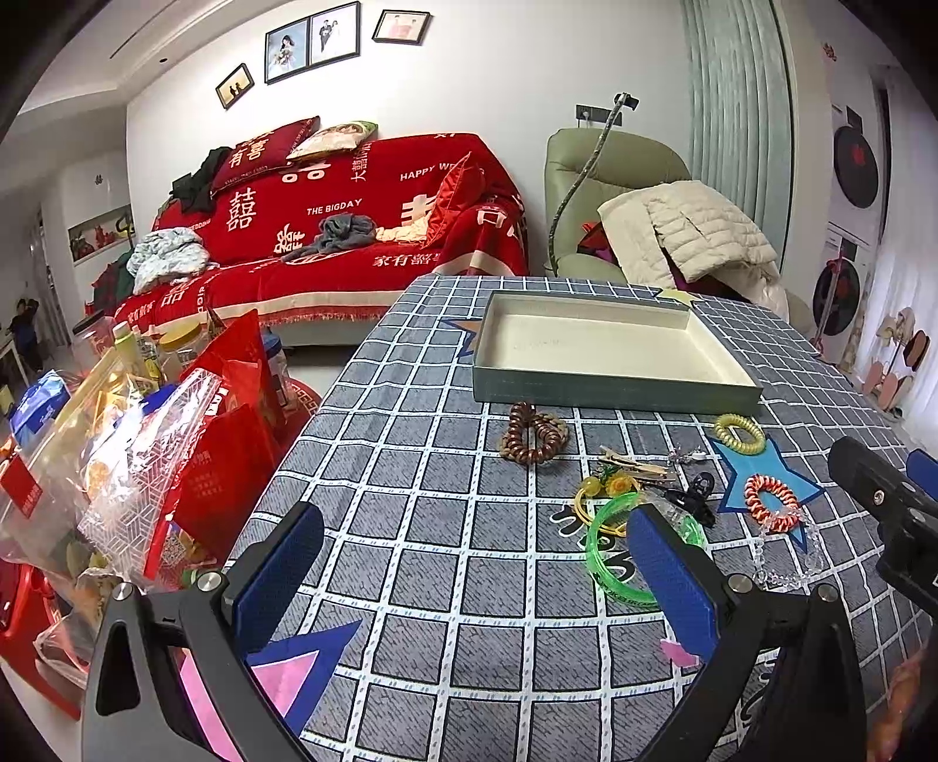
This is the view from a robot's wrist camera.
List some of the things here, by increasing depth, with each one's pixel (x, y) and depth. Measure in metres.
1. green plastic bracelet: [689, 530]; 0.184 m
2. black hair clip: [693, 500]; 0.203 m
3. brown coil hair tie: [552, 432]; 0.261 m
4. yellow coil hair tie: [721, 427]; 0.271 m
5. red plastic bag: [234, 458]; 0.328 m
6. shallow rectangular box: [574, 350]; 0.393 m
7. red plastic bag: [238, 355]; 0.480 m
8. cream puffer jacket: [703, 232]; 0.696 m
9. green leather chair: [626, 162]; 1.197 m
10. red sofa: [392, 182]; 1.499 m

